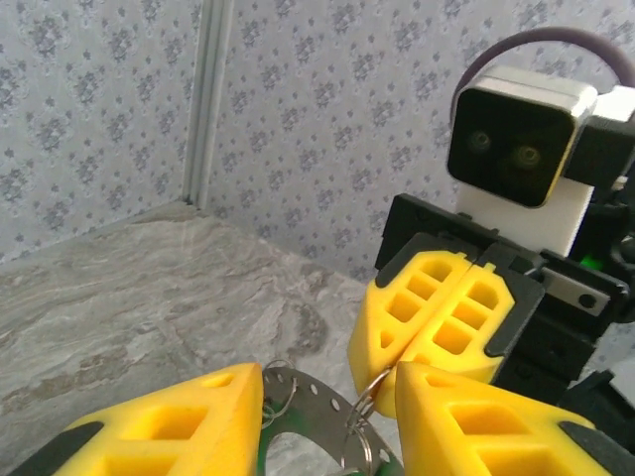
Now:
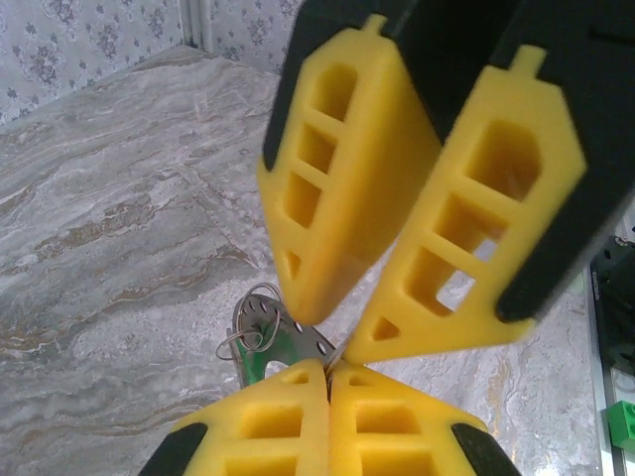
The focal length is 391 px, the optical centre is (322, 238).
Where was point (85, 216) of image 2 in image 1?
[61, 367]
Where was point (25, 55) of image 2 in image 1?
[42, 207]
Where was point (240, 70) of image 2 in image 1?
[227, 231]
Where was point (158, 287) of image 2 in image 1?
hidden
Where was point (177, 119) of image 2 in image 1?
[164, 273]
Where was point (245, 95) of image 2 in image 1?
[229, 255]
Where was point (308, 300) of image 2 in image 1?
moved
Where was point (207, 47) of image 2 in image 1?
[201, 204]
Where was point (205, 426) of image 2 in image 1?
on the gripper
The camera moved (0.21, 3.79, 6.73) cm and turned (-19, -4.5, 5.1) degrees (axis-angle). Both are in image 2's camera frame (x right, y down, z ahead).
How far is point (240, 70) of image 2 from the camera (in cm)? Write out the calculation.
Match in image 1: (227, 231)
Lens distortion: small
With the camera's turn undone = (227, 231) rotated by (19, 4.5, -5.1) degrees = (248, 105)
Shift in y = 105 - 70 = 35 px
Pixels from centre = 105 - 238 = -133 px
Depth = (focal length · move down - pixels from centre · move ahead) / shift = (391 · 3.79 - (-133) · 6.73) / 35 = (1481.89 - (-895.09)) / 35 = 2376.98 / 35 = 67.9 cm
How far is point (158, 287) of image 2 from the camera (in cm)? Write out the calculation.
Match in image 1: hidden, so can't triangulate
Depth ≈ 35.3 cm
